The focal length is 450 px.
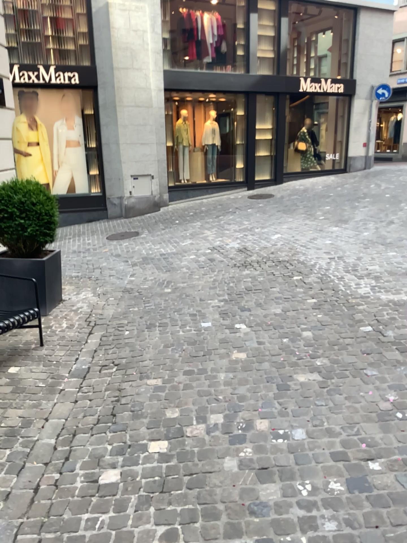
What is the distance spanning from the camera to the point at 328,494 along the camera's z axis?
200cm

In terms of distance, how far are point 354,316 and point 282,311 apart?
0.65 metres

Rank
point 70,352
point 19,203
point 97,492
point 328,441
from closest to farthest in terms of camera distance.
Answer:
1. point 97,492
2. point 328,441
3. point 70,352
4. point 19,203

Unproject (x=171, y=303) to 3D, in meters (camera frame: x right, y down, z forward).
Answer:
(-0.33, 0.40, 4.73)

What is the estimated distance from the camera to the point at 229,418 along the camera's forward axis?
2.64 meters

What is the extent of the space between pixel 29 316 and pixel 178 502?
9.87ft

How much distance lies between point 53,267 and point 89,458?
2771 mm

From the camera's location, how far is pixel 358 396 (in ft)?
9.03

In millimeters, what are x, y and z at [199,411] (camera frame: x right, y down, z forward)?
(-20, 888, 2732)

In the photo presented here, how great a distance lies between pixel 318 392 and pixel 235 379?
1.85ft

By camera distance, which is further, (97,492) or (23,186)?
(23,186)

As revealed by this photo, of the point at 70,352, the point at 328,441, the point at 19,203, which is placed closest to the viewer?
the point at 328,441

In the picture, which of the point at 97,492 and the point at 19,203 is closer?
the point at 97,492

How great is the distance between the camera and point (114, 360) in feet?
11.6

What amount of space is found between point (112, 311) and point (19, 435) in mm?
2055

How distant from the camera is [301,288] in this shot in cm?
485

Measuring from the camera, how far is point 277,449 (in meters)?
2.33

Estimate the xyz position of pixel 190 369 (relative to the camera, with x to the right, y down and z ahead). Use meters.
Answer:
(-0.09, 0.76, 3.30)

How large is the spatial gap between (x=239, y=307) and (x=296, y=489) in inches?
98.8

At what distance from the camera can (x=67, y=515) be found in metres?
2.01

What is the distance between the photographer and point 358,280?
4.93 m

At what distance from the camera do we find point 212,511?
1963 mm
